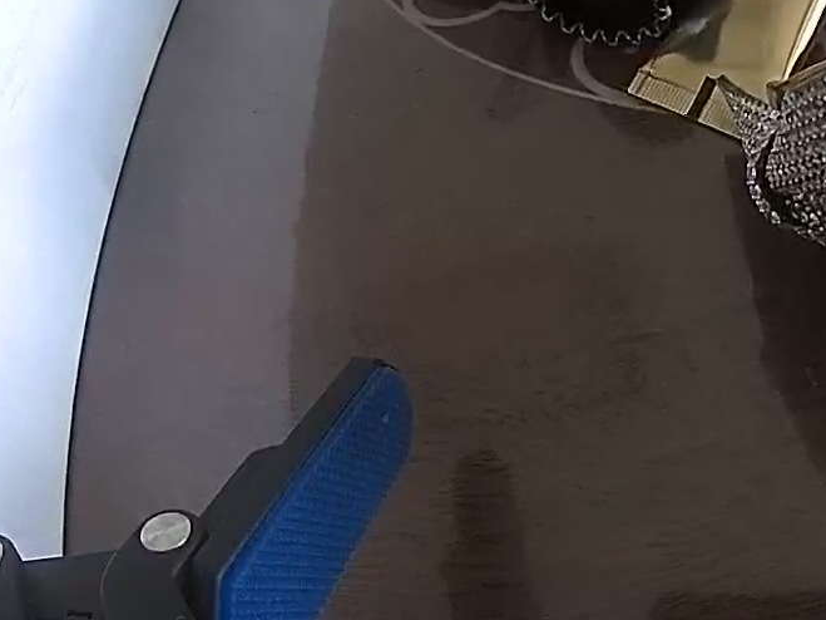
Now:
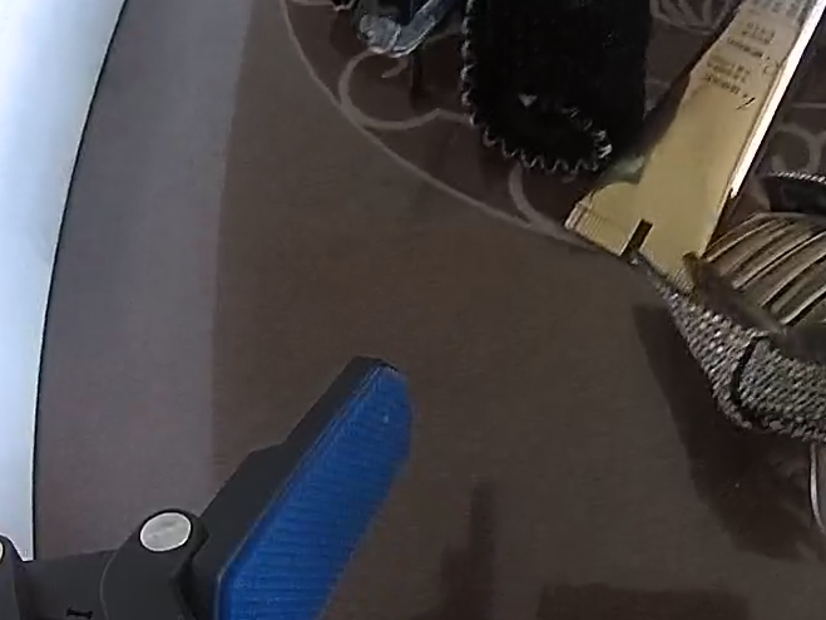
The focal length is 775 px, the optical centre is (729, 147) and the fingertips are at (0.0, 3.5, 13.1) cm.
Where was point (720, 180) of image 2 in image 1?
[787, 33]
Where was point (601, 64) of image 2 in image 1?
out of view
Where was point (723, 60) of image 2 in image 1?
out of view
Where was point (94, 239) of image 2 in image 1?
[160, 152]
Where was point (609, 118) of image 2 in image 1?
out of view
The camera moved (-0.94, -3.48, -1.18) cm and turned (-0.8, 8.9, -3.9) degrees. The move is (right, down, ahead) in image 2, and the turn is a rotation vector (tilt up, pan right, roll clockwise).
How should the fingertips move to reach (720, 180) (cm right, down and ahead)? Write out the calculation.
Same point in image 1: (787, 33)
Lens distortion: small
With the camera's turn undone = (787, 33) rotated by (0.8, -8.9, 3.9) degrees = (674, 22)
Parallax in y = 22 - 180 = -158 px
Pixels from centre = 22 - 147 = -125 px
Depth = (focal length · move down - pixels from centre · move ahead) / parallax = (775 · (-3.48) - (-125) · (-1.18)) / (-158) = (-2697 - 147.5) / (-158) = -2844.5 / (-158) = 18.0 cm
Right of the camera = (x - centre x) · depth / focal length = (720 - 729) · 18.0 / 775 = -0.2 cm
Down from the camera = (y - centre y) · depth / focal length = (180 - 147) · 18.0 / 775 = 0.8 cm
Offset = (right, down, depth) - fingertips = (-0.2, 0.8, 18.0) - (0.0, 3.5, 13.1) = (-0.2, -2.7, 4.9) cm
Between the fingers? no
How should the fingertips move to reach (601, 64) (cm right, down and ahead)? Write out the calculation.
Same point in image 1: out of view, so can't triangulate
Depth ≈ 16.4 cm
Right of the camera = (x - centre x) · depth / focal length = (601 - 729) · 16.4 / 775 = -2.7 cm
Down from the camera = (y - centre y) · depth / focal length = (64 - 147) · 16.4 / 775 = -1.8 cm
Offset = (right, down, depth) - fingertips = (-2.7, -1.8, 16.4) - (0.0, 3.5, 13.1) = (-2.7, -5.3, 3.3) cm
Between the fingers? no
